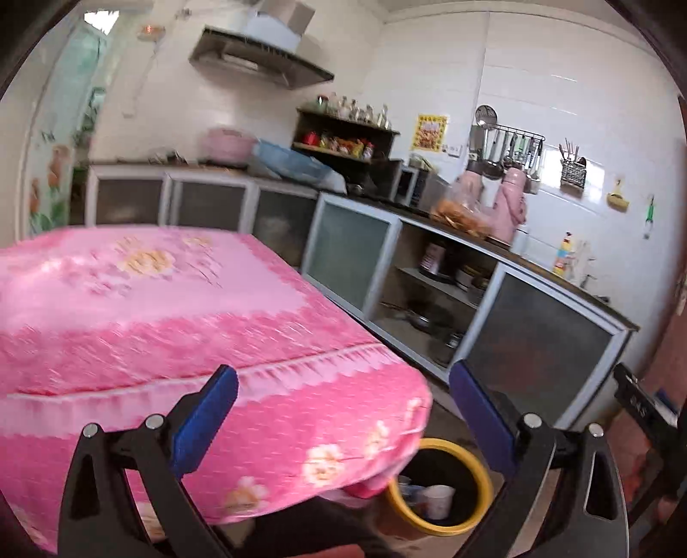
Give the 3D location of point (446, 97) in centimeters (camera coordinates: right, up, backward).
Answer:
(76.1, 143.2, -144.1)

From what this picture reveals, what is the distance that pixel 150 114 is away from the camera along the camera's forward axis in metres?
1.068

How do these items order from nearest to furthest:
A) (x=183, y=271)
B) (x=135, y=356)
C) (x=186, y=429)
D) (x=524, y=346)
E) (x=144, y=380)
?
(x=186, y=429), (x=144, y=380), (x=135, y=356), (x=183, y=271), (x=524, y=346)

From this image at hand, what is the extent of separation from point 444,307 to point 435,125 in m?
1.309

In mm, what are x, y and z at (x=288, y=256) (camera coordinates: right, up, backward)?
(-367, 241, -1737)

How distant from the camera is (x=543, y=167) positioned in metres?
1.085

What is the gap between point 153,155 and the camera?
4.017ft

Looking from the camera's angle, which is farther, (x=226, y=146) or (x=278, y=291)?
(x=226, y=146)

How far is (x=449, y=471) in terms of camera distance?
1.827 feet

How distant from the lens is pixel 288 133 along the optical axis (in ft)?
5.974

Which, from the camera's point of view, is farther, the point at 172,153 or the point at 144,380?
the point at 172,153

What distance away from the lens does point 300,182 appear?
1509mm

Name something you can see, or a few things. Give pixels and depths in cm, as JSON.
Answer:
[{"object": "paper cup", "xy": [439, 501], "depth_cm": 50.0}, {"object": "pink-covered table", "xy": [180, 309], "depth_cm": 35.5}]

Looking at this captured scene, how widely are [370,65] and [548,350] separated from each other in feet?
8.972

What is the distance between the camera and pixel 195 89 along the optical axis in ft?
3.853

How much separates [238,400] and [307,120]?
7.242 feet

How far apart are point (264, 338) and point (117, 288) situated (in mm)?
288

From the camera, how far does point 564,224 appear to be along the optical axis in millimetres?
1053
